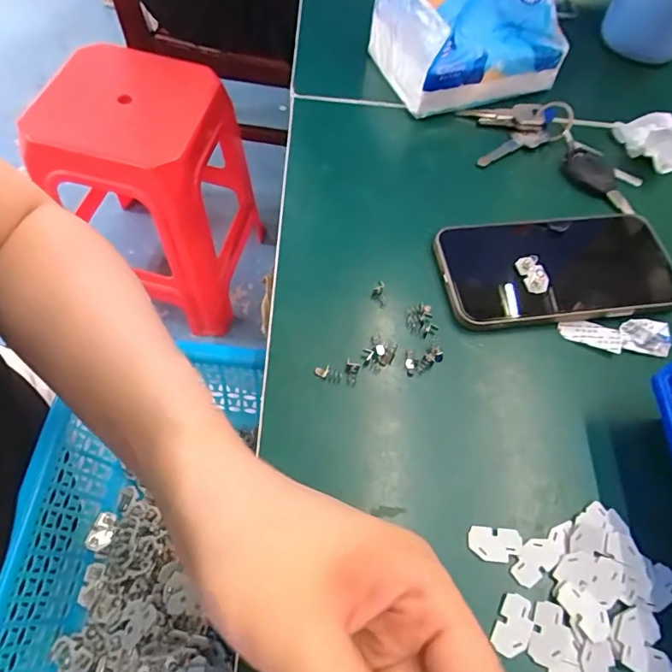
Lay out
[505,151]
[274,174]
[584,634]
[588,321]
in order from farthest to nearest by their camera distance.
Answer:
[274,174] > [505,151] > [588,321] > [584,634]

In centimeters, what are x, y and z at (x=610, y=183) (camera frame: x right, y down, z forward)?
(20.6, -11.4, 36.4)

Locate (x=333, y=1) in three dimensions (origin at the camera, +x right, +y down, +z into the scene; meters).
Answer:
(-0.003, -0.344, 0.499)

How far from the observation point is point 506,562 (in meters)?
0.241

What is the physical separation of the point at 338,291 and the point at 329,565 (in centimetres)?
19.8

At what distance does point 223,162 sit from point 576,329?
927 mm

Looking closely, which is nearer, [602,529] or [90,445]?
[602,529]

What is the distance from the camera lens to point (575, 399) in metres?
0.289

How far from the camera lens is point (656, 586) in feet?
0.786

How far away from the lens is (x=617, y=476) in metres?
0.269

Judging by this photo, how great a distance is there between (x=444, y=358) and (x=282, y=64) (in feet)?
2.629

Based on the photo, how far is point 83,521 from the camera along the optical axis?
1.100 ft

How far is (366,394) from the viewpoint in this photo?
0.920 feet

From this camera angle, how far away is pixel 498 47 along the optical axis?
37.2 cm

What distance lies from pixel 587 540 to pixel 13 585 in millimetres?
313

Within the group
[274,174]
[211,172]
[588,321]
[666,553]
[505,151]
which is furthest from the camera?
[274,174]

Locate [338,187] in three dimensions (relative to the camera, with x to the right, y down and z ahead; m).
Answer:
(0.002, -0.109, 0.356)

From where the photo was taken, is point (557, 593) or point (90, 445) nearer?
point (557, 593)

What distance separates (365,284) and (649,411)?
18.8 centimetres

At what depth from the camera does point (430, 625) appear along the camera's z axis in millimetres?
140

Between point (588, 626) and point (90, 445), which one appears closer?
point (588, 626)

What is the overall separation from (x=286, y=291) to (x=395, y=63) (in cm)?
22.4

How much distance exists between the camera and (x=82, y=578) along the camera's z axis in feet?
1.096
